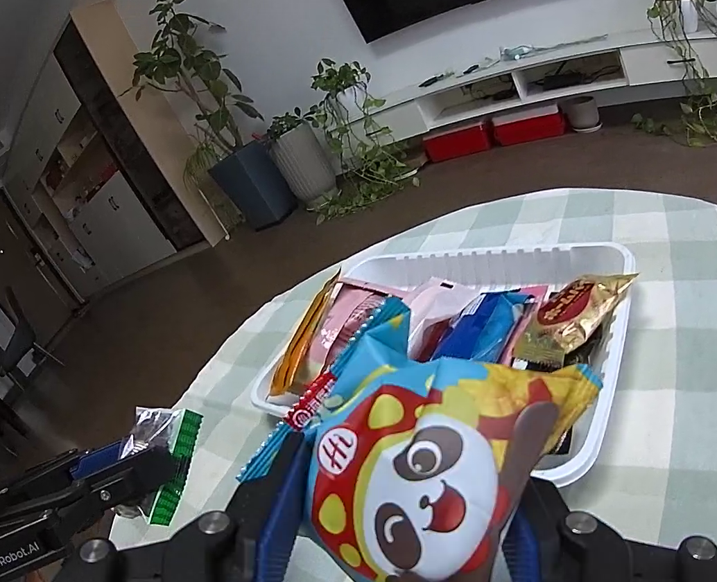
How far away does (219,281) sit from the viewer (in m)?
2.350

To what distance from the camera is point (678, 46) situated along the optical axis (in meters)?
1.093

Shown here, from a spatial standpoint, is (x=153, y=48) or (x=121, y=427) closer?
(x=121, y=427)

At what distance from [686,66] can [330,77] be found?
1631 millimetres

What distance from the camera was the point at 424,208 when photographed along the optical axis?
1.734m

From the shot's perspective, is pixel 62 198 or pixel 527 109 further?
pixel 62 198

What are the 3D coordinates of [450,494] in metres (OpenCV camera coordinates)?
(0.016, 0.035, 0.066)

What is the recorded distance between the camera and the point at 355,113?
2006 millimetres

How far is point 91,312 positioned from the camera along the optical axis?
161.45 inches

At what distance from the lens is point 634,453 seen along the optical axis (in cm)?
17.3

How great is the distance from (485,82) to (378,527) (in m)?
2.139

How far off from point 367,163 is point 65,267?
4.287 metres

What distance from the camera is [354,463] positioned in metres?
0.079

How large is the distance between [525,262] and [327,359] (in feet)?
0.552

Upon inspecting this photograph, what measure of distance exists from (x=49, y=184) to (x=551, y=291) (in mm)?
4952

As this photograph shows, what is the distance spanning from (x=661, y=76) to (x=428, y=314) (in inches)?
68.81

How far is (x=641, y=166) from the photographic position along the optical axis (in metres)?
1.233

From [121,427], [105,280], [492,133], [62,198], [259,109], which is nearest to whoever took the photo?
[121,427]

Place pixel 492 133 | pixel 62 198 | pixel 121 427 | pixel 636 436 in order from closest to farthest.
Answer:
pixel 636 436
pixel 121 427
pixel 492 133
pixel 62 198

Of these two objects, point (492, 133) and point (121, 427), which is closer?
point (121, 427)

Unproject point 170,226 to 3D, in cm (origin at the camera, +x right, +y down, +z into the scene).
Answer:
(-151.7, -54.7, 318.6)

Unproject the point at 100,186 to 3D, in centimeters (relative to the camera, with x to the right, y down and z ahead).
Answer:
(-231.1, -98.8, 323.3)

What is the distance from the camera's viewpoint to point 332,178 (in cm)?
236.3
